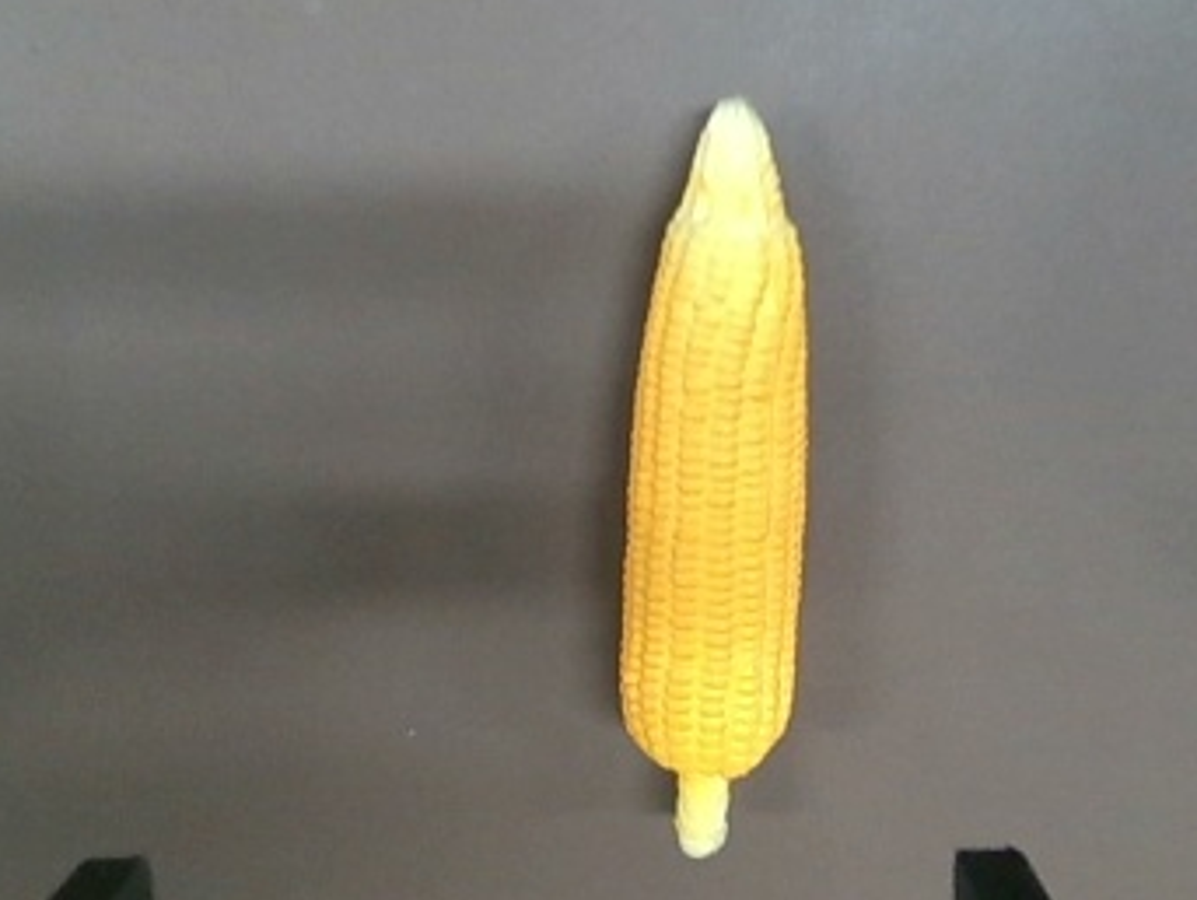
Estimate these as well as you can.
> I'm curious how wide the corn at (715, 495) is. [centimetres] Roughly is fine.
4 centimetres
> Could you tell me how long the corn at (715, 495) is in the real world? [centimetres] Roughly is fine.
20 centimetres
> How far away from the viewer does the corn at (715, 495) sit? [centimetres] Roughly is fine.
34 centimetres
